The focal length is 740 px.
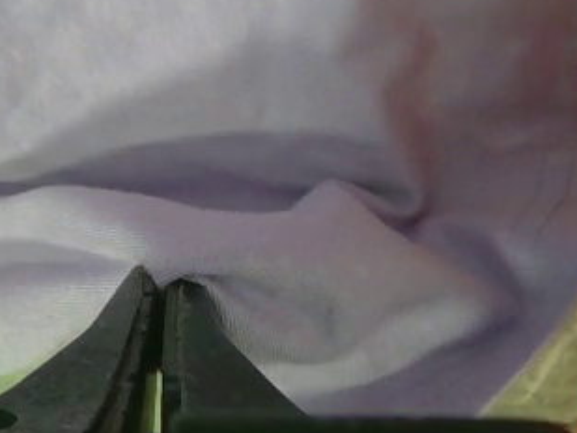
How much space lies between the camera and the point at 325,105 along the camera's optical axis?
18.4cm

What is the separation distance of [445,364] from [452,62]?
7.5cm

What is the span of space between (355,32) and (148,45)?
1.99 inches

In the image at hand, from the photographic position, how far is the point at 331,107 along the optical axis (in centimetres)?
18.4

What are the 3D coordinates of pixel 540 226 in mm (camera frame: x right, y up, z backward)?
(62, -2, -193)

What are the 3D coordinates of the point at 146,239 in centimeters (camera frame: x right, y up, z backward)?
(-3.4, -0.6, -17.4)

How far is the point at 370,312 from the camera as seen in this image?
180 millimetres

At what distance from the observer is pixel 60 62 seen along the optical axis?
0.180 meters

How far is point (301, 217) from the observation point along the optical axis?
0.566 feet

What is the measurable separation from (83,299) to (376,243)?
0.077 m

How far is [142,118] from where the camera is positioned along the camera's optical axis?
0.617 ft

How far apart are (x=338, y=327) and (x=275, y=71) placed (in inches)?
2.53

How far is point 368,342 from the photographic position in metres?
0.186

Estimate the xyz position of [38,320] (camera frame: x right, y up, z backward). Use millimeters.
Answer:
(-68, -28, -193)

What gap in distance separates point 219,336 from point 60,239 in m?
0.097

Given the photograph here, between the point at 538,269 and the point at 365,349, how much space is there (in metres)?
0.048

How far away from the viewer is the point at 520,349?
0.626ft

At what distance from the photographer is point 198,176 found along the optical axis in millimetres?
196
